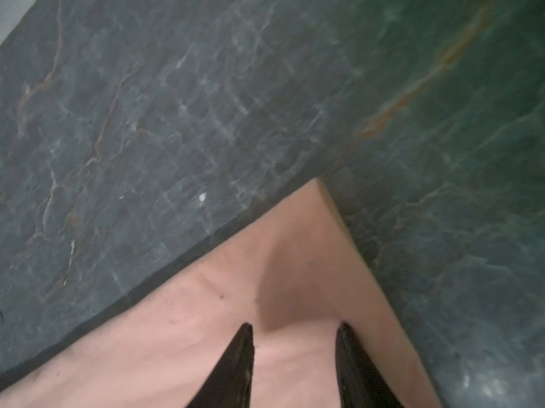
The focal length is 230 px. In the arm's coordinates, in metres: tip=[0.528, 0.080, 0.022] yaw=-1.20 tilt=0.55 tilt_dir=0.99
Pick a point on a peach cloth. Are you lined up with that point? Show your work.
Peach cloth: at (288, 279)
Where the gripper would land: (300, 324)
Error right in the image ≈ -0.006 m
Error up in the image ≈ 0.018 m
Image right, in the arm's axes = (cos(yaw), sin(yaw)) = (cos(-1.20), sin(-1.20)) = (0.362, -0.932)
Image up, in the arm's axes = (-sin(yaw), cos(yaw)) = (0.932, 0.362)
Move = error right * image right + error up * image up = -0.006 * (0.362, -0.932) + 0.018 * (0.932, 0.362) = (0.015, 0.012) m
Goal = tip + move = (0.528, 0.080) + (0.015, 0.012) = (0.543, 0.092) m
Distance to move = sqrt(0.015^2 + 0.012^2) = 0.019 m
Lined up (within 0.02 m)? 0.019 < 0.02, so yes
